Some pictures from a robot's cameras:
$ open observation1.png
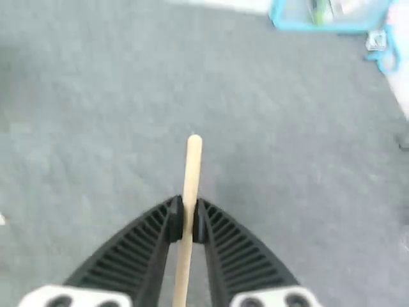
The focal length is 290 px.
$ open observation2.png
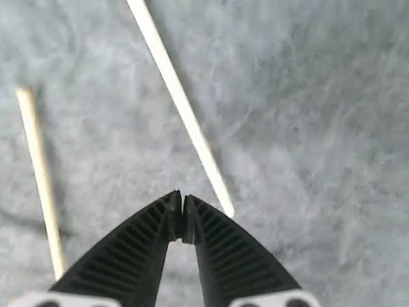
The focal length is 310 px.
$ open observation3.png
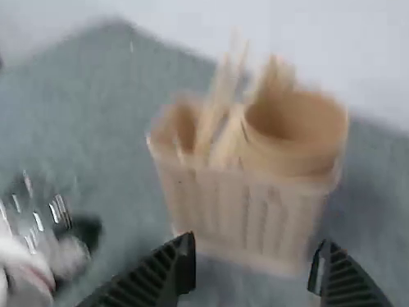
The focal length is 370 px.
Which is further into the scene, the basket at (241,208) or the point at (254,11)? The point at (254,11), I'd say.
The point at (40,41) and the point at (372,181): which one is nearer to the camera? The closer one is the point at (372,181).
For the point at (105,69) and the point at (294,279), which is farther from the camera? The point at (105,69) is farther.
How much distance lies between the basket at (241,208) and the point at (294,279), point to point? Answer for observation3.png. It comes to 9.3 cm.
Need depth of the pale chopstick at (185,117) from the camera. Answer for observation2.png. 15.0 cm.
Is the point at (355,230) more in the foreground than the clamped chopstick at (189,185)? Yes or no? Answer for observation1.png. no
